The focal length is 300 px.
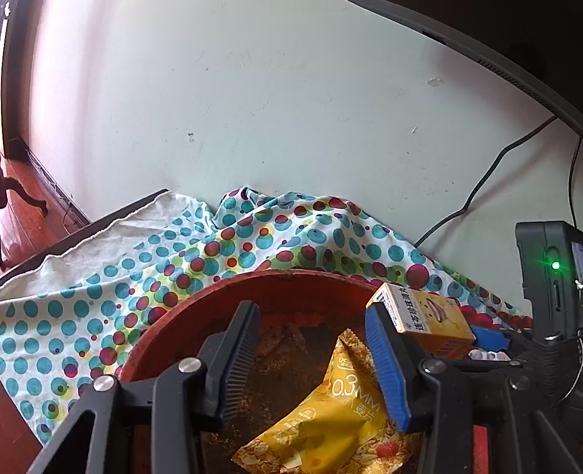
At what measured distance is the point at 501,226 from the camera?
373 mm

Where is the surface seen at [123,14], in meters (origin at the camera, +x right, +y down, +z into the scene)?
(-0.438, -0.549, 0.505)

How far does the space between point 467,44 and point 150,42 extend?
61.7 centimetres

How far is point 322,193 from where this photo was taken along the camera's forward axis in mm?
486

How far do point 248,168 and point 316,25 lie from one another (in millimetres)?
276

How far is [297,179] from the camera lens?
496 mm

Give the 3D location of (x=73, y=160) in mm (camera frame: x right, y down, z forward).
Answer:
(-786, -261, 839)

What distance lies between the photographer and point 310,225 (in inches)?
15.28

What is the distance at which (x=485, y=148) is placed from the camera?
1.124ft

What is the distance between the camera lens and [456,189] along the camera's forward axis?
0.387m

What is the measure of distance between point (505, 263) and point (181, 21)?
2.449 ft

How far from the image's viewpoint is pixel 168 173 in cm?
62.7

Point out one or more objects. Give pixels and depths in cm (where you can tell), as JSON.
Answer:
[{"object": "yellow snack packet", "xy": [327, 428], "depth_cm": 17.2}, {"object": "polka-dot cloth", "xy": [131, 277], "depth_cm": 39.6}, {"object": "yellow medicine box", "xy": [419, 316]}, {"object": "round red tray", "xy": [219, 296], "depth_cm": 24.4}]

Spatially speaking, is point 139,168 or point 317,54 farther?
point 139,168

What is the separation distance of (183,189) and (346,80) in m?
0.413

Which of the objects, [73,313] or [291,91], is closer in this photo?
[73,313]

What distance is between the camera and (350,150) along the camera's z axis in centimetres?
43.7

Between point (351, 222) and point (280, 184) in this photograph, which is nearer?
point (351, 222)
